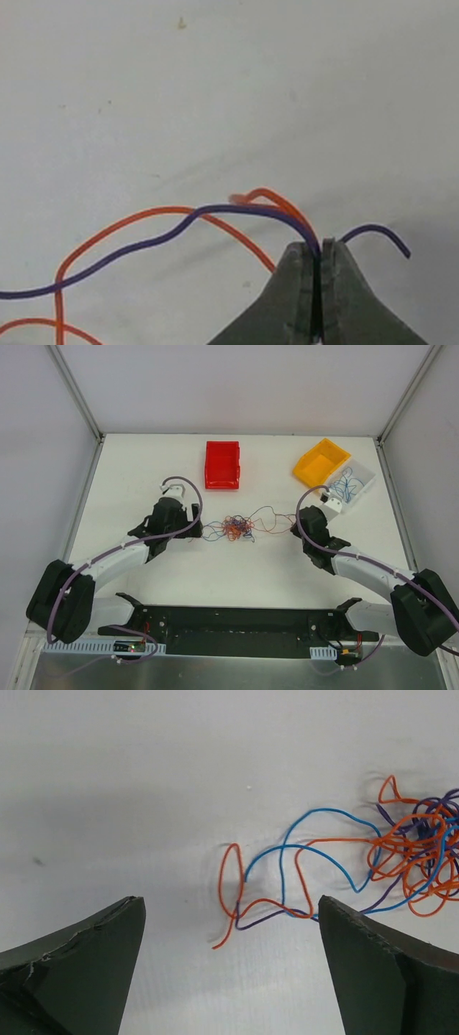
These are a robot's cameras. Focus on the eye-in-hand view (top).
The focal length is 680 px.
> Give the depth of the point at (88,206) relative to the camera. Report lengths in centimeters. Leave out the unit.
27.4
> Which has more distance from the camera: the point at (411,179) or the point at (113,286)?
point at (113,286)
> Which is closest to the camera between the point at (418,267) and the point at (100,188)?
point at (418,267)
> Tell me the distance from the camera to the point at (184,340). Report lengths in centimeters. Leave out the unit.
24.4
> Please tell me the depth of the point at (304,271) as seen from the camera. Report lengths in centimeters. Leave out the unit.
12.2
